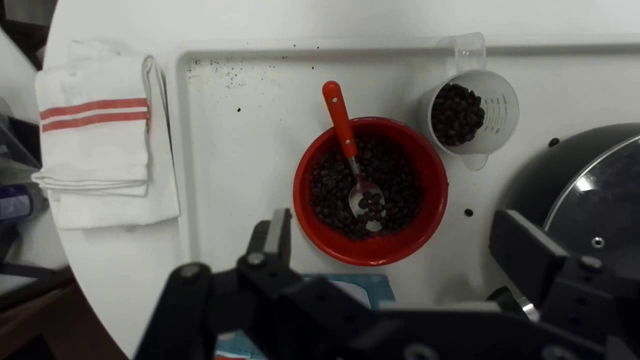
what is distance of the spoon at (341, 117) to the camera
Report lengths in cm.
33.4 centimeters

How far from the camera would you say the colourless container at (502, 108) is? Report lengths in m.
0.353 meters

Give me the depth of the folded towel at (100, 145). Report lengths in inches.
15.8 inches

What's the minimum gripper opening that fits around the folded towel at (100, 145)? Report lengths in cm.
14.4 centimeters

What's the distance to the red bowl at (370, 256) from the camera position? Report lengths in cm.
40.4 centimeters

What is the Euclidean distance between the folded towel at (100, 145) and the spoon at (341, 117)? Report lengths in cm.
27.0 centimeters

